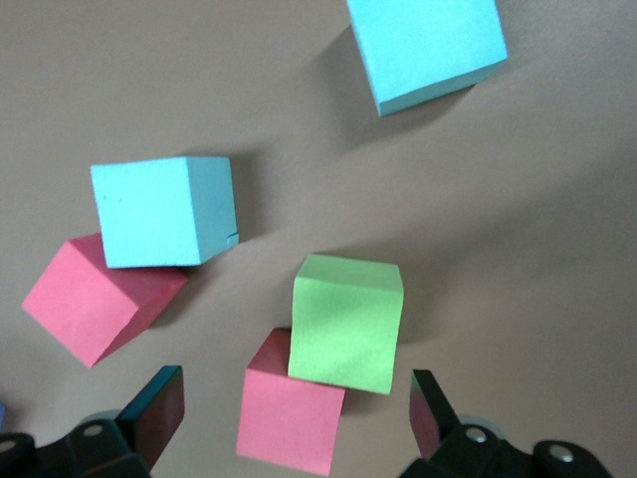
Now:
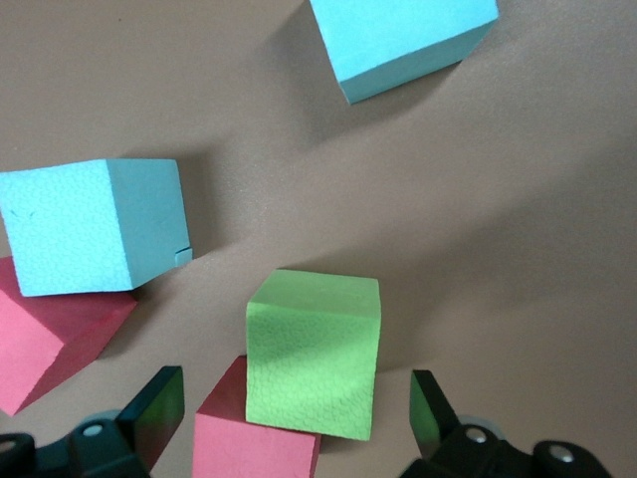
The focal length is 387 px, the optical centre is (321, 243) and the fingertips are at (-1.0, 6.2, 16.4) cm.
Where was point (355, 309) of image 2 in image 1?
[383, 285]
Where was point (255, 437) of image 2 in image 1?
[294, 389]
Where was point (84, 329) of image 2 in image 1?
[150, 298]
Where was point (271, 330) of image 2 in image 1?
[314, 300]
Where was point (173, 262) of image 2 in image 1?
[225, 244]
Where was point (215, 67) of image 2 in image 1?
[266, 81]
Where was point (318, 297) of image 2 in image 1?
[351, 276]
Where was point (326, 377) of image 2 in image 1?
[356, 340]
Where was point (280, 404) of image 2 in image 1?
[317, 362]
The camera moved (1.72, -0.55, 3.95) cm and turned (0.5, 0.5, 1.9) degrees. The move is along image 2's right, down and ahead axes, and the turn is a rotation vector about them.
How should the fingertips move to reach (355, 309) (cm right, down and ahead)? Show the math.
In image 1: (383, 285)
Lens distortion: small
Without the rotation = (383, 285) rotated by (-0.5, -0.5, -1.9) degrees = (381, 286)
Disparity in x = 381 - 355 = 26 px
Pixels from centre = 381 - 321 = 60 px
Depth = (focal length × move right - pixels from centre × move ahead) / disparity = (387 × 1.72 - 60 × 3.95) / 26 = (665.64 - 237) / 26 = 428.64 / 26 = 16.5 cm
Right of the camera = (x - centre x) × depth / focal length = (355 - 321) × 16.5 / 387 = 1.4 cm
Down from the camera = (y - centre y) × depth / focal length = (309 - 243) × 16.5 / 387 = 2.8 cm
From the fingertips = (right, down, depth) - fingertips = (1.4, 2.8, 16.5) - (-1.0, 6.2, 16.4) = (2.4, -3.4, 0.1) cm
Would closing now pinch that exact spot? no
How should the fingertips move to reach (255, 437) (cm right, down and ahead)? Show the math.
In image 1: (294, 389)
Lens distortion: small
Without the rotation = (294, 389) rotated by (-0.5, -0.5, -1.9) degrees = (295, 394)
Disparity in y = 394 - 437 = -43 px
Pixels from centre = 394 - 243 = 151 px
Depth = (focal length × move down - pixels from centre × move ahead) / disparity = (387 × (-0.55) - 151 × 3.95) / (-43) = (-212.85 - 596.45) / (-43) = -809.3 / (-43) = 18.8 cm
Right of the camera = (x - centre x) × depth / focal length = (255 - 321) × 18.8 / 387 = -3.2 cm
Down from the camera = (y - centre y) × depth / focal length = (437 - 243) × 18.8 / 387 = 9.4 cm
From the fingertips = (right, down, depth) - fingertips = (-3.2, 9.4, 18.8) - (-1.0, 6.2, 16.4) = (-2.2, 3.2, 2.4) cm
Would closing now pinch that exact spot? no
